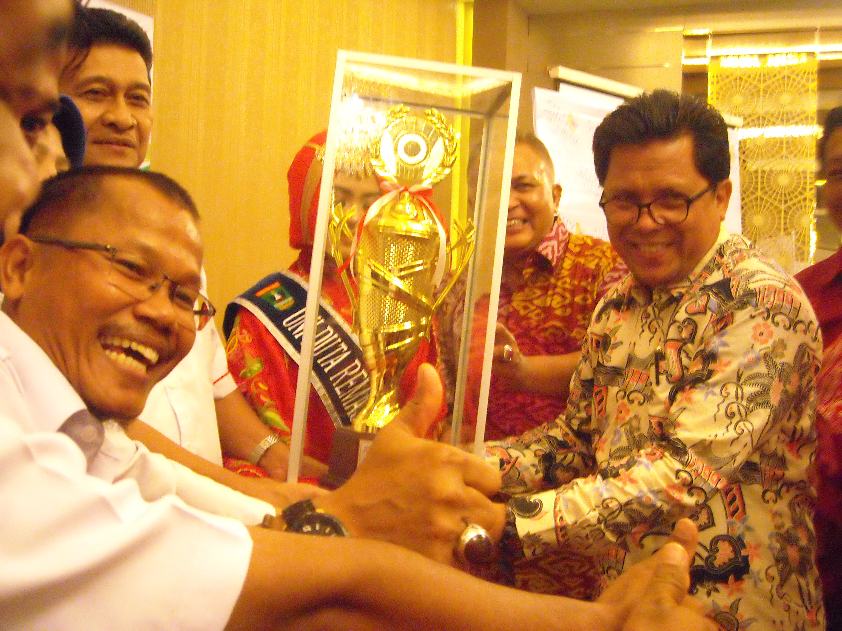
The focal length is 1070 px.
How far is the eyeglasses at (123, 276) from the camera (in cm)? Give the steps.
Opposite edges: (38, 237), (202, 329)
True span ≈ 16.6 cm
Span in pixels = sqrt((202 - 38)^2 + (329 - 237)^2) = 188 px
Distance = focal length * true span / span in pixels = 1070 * 16.6 / 188 = 94.5 cm
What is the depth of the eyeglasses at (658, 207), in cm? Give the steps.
Opposite edges: (599, 202), (711, 188)
True span ≈ 16.3 cm
Span in pixels = sqrt((711 - 599)^2 + (202 - 188)^2) = 113 px
Distance = focal length * true span / span in pixels = 1070 * 16.3 / 113 = 154.3 cm
